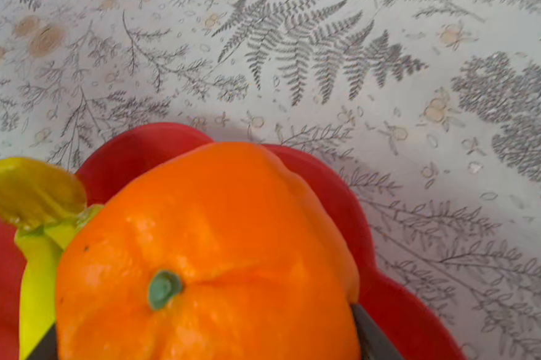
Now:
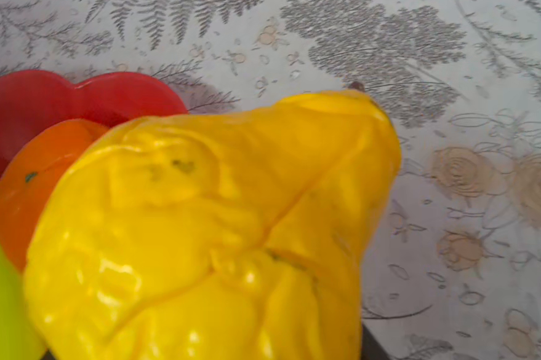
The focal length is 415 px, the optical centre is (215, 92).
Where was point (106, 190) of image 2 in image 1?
moved
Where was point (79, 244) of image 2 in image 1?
moved
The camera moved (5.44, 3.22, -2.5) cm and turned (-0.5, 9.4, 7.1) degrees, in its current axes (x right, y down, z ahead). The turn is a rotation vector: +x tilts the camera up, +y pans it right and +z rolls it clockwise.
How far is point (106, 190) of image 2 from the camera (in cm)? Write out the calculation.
Match in image 1: it moved, so can't triangulate
Estimated depth ≈ 7.1 cm
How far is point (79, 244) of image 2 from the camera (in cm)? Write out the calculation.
Match in image 1: it moved, so can't triangulate
Estimated depth ≈ 6.8 cm
